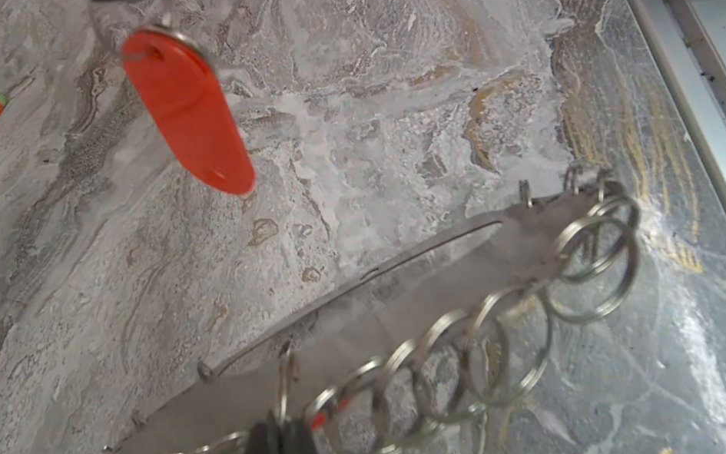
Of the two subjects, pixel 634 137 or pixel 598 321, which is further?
pixel 634 137

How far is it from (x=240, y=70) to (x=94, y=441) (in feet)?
0.648

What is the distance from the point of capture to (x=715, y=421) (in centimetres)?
19.6

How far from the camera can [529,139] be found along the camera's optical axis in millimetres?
246

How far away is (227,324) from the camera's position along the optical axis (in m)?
0.239

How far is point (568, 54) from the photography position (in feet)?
0.849

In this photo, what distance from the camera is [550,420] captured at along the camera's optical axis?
20.3cm

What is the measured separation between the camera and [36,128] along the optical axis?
0.319m

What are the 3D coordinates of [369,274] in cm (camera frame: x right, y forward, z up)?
(0.1, 22.6, -1.8)

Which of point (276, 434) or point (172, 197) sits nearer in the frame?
point (276, 434)

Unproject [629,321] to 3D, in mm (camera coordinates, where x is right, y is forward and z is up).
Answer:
(94, 211, -30)

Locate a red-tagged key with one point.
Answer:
(190, 115)

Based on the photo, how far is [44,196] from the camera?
0.294 metres

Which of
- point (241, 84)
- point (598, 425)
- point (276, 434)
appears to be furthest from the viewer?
point (241, 84)

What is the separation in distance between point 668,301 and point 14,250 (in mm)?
321

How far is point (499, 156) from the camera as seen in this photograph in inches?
9.66

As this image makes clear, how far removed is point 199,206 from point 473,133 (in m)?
0.143

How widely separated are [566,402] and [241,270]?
0.462ft
